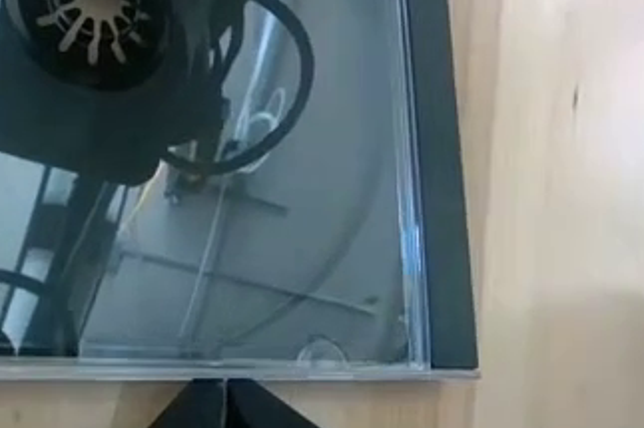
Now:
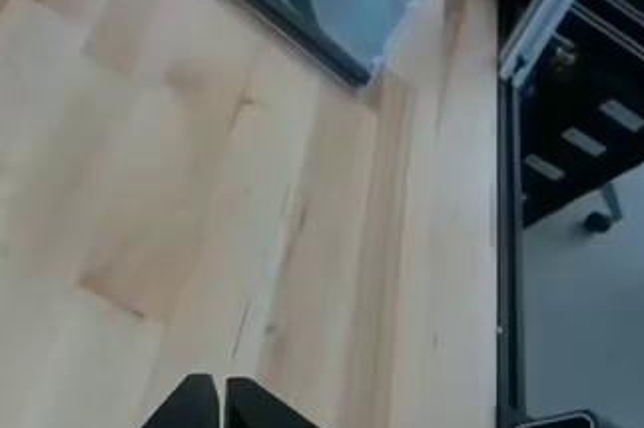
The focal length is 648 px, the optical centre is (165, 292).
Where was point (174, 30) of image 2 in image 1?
out of view
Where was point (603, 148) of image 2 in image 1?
out of view
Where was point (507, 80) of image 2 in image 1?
out of view
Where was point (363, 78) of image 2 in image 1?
out of view
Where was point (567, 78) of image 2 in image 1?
out of view
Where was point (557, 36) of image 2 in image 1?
out of view
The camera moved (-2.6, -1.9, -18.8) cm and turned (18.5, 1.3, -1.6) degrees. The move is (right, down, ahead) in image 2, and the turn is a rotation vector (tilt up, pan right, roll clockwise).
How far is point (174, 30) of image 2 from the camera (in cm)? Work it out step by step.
In image 1: out of view, so can't triangulate
Estimated depth: about 36.3 cm
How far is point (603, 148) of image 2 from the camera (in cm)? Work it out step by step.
In image 1: out of view, so can't triangulate
Estimated depth: about 61.1 cm
